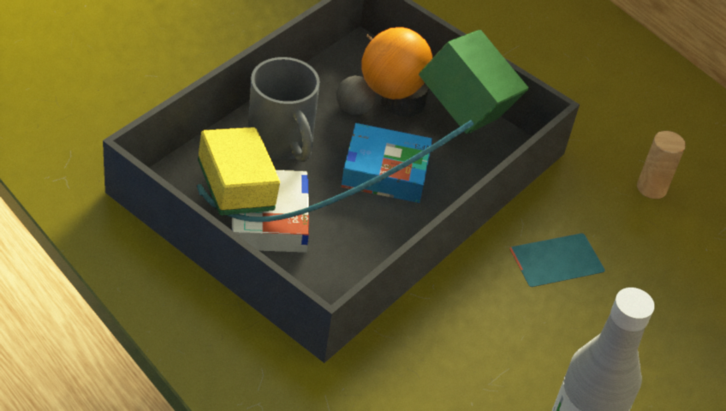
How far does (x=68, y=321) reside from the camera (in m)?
2.184

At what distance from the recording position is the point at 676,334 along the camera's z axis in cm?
132.0

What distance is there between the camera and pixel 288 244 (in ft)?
4.343

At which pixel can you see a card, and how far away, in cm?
(556,259), 136.8 cm

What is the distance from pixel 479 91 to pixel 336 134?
17.0 centimetres

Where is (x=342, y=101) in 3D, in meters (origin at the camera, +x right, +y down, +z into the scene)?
(-0.022, -0.113, 1.453)

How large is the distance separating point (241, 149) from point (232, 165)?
0.029 m

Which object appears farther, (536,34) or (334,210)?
(536,34)

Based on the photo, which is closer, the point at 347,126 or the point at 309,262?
the point at 309,262

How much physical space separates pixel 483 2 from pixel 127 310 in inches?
24.88

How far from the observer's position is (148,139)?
4.458 ft

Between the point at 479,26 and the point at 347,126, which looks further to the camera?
the point at 479,26

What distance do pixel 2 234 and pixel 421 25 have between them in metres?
1.069

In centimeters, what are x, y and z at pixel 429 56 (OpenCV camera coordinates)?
(7.1, -15.8, 142.7)

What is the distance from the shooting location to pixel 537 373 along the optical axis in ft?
4.162

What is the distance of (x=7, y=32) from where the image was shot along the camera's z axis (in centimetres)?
151.0

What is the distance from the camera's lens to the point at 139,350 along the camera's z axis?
1237 millimetres

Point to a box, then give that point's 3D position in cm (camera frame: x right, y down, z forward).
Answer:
(383, 157), at (2.1, -5.0, 139.6)

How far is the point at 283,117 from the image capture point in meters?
1.373
